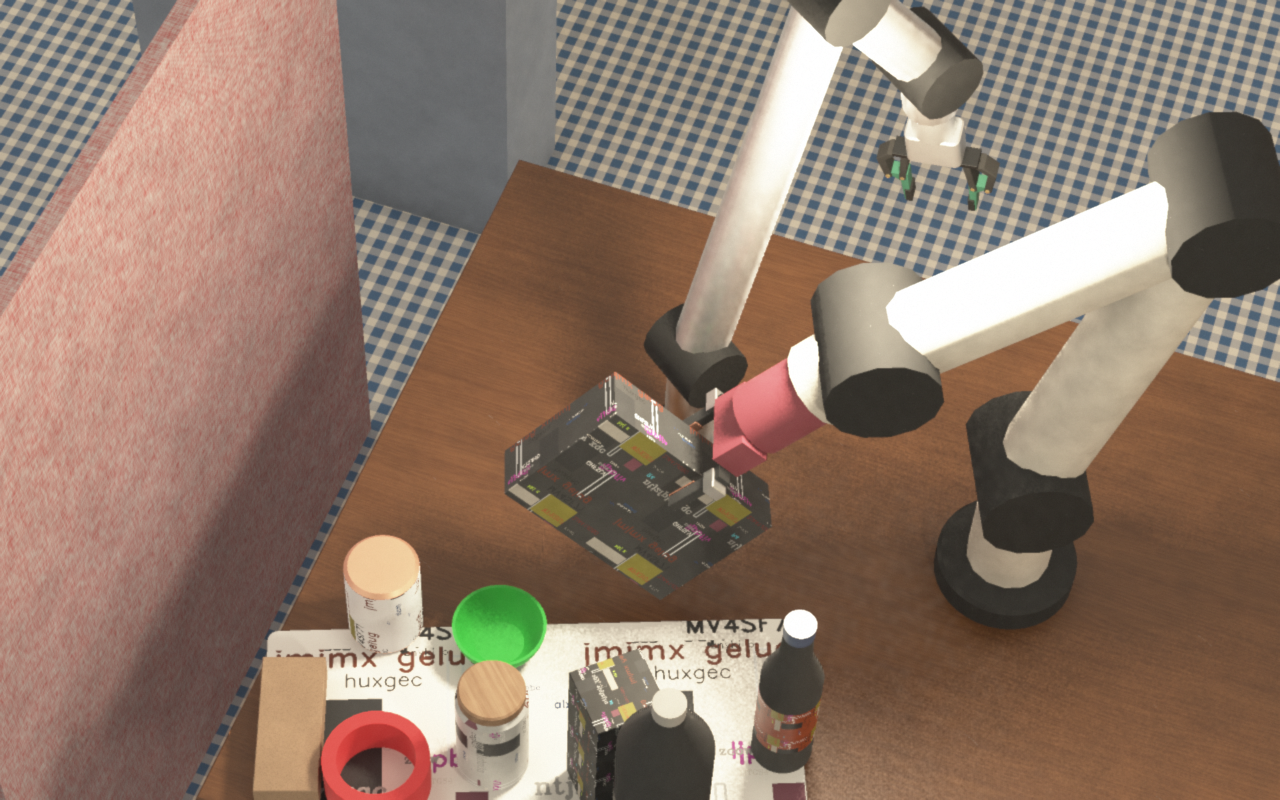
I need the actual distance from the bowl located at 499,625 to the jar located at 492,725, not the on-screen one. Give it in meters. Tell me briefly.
Roughly 0.2 metres.
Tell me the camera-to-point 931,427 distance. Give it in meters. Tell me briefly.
2.9 metres, roughly.
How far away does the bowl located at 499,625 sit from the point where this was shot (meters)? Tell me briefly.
Depth: 2.7 metres.
